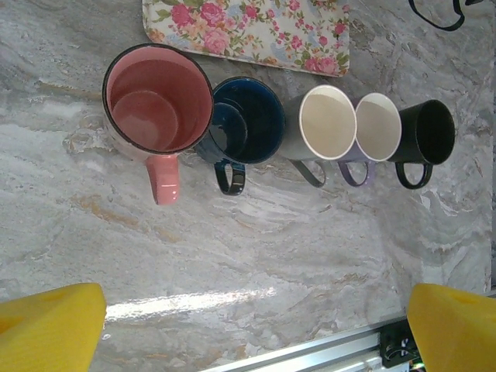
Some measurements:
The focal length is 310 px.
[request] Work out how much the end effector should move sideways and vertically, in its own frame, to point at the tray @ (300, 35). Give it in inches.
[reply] It's 2.5 inches to the right and 3.2 inches up.
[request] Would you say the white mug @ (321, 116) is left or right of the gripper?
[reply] Going by the photo, right.
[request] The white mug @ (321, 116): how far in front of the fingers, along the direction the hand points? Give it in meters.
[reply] Something like 0.297 meters.
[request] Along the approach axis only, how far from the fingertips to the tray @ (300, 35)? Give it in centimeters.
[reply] Looks like 41.6 centimeters.
